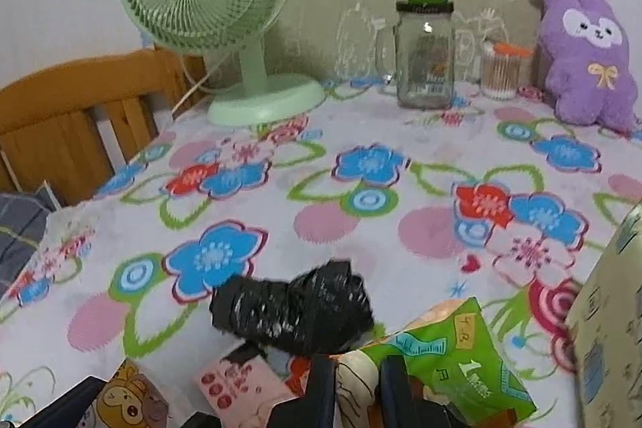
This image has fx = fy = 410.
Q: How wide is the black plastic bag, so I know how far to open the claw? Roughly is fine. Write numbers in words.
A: Forty-two millimetres
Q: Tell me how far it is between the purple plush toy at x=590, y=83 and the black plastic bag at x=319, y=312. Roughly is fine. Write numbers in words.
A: Four hundred sixty millimetres
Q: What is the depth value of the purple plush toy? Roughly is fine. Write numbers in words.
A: Four hundred twenty-five millimetres
